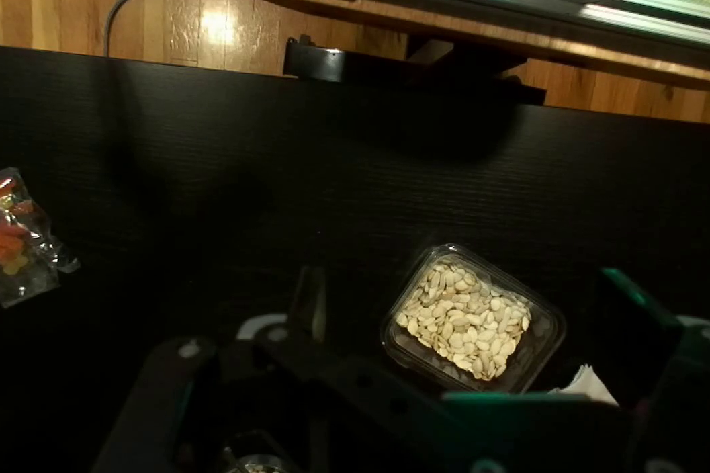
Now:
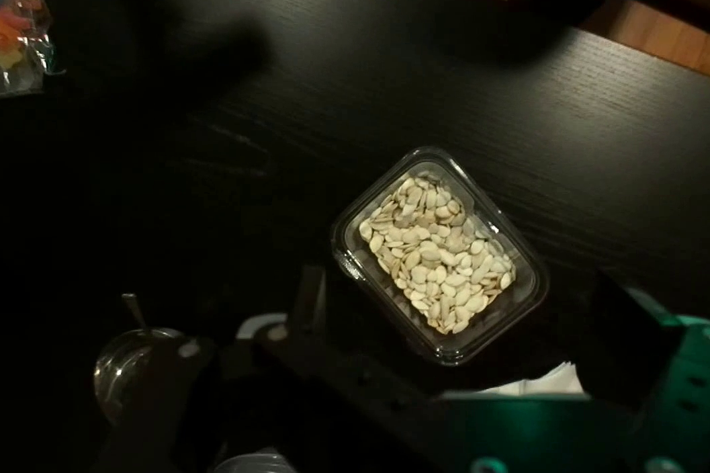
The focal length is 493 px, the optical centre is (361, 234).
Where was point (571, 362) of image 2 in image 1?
[588, 365]
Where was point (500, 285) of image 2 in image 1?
[522, 327]
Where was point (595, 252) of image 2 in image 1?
[583, 274]
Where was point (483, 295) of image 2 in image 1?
[510, 339]
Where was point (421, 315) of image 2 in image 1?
[467, 372]
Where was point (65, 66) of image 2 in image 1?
[75, 256]
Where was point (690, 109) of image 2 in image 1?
[624, 145]
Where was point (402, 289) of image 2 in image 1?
[445, 356]
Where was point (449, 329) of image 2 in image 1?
[493, 375]
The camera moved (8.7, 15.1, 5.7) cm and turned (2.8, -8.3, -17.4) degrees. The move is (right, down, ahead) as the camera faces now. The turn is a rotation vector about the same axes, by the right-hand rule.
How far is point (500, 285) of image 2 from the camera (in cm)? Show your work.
Same point in image 1: (522, 327)
Lens distortion: small
With the camera's turn undone = (522, 327) rotated by (-2.8, 8.3, 17.4) degrees = (565, 416)
Disparity in y = 416 − 285 = 131 px
Pixels from centre = 416 − 234 = 182 px
Depth = (focal length × move down − pixels from centre × move ahead) / disparity = (493 × 15.1 − 182 × 5.7) / 131 = (7444.3 − 1037.4) / 131 = 6406.9 / 131 = 48.9 cm
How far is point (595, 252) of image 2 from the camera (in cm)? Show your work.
Same point in image 1: (583, 274)
Lens distortion: small
With the camera's turn undone = (583, 274) rotated by (-2.8, 8.3, 17.4) degrees = (648, 384)
Disparity in y = 384 − 252 = 132 px
Pixels from centre = 384 − 234 = 150 px
Depth = (focal length × move down − pixels from centre × move ahead) / disparity = (493 × 15.1 − 150 × 5.7) / 132 = (7444.3 − 855) / 132 = 6589.3 / 132 = 49.9 cm
